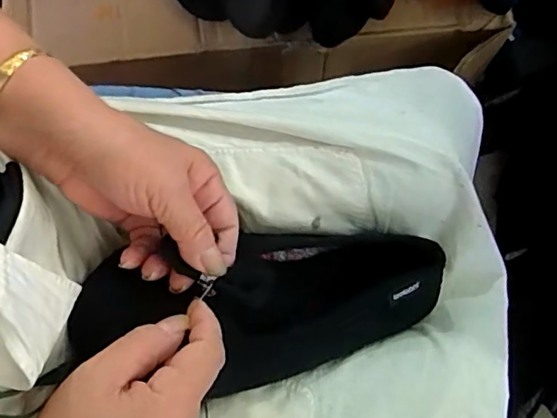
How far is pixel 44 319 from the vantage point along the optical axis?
0.854 ft

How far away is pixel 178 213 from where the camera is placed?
30.4 centimetres

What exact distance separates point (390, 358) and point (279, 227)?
0.396 ft

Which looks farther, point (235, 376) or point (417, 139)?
point (417, 139)

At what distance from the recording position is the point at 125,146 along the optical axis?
29.8cm

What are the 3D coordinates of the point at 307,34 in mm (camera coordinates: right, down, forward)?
(32, -190, 585)

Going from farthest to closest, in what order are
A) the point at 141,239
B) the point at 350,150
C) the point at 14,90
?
the point at 350,150, the point at 141,239, the point at 14,90

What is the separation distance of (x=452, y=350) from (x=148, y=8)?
1.494 feet

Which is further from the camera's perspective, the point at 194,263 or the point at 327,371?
the point at 327,371

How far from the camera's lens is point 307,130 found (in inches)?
15.15

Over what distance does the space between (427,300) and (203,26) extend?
37.5 cm

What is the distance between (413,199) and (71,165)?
0.234 m

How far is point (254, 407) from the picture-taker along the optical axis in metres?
0.350

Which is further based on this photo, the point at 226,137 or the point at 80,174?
the point at 226,137

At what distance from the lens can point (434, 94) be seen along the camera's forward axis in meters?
0.408

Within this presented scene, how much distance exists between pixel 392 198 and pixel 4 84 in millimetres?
259

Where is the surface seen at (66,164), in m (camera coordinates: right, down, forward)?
(-0.120, -0.025, 0.304)

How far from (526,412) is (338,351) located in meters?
0.476

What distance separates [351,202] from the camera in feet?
1.275

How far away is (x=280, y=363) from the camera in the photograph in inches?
13.88

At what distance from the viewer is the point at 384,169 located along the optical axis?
1.262ft

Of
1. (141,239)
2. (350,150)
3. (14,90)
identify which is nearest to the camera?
(14,90)

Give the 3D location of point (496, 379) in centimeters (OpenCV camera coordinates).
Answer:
(15.0, 11.7, 37.0)
